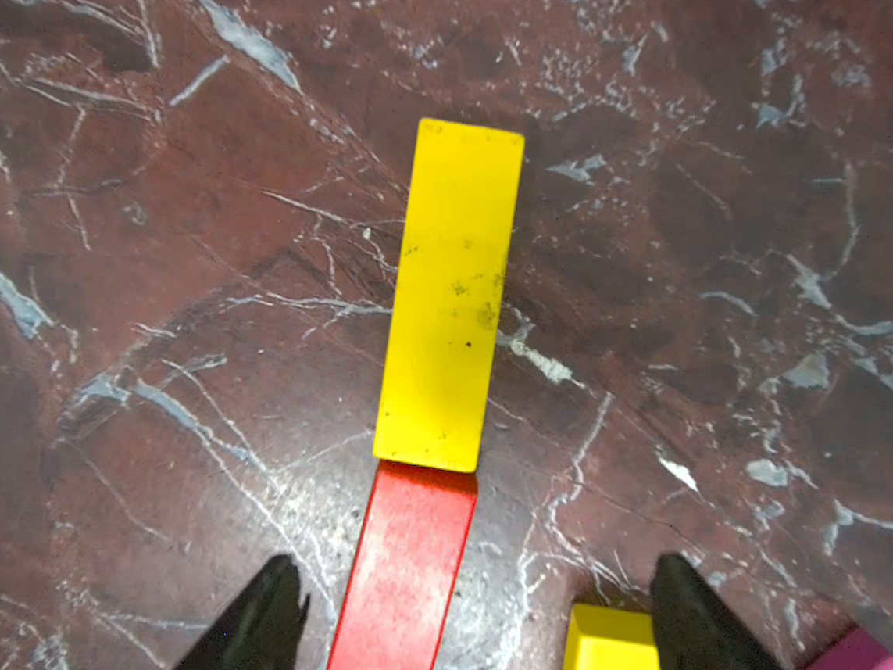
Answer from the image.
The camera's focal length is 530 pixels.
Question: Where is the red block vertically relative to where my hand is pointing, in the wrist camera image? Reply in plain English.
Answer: The up/down move of the end effector in its own frame that lines it up with the red block is 5 centimeters down.

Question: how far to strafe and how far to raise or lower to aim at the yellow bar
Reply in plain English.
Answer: The in-plane displacement between the gripper axis and the yellow bar amounts to 1 centimeter to the left and 2 centimeters up.

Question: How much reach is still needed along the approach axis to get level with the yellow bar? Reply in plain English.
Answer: Ignoring sideways offset, the yellow bar is ahead of the fingertips along the gripper's pointing direction by 7 centimeters.

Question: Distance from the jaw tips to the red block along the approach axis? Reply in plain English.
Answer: Only counting the approach direction, the red block is forward of the fingertip plane by 3 centimeters.

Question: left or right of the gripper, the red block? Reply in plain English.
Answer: From the hand's current position, the red block is to the left.

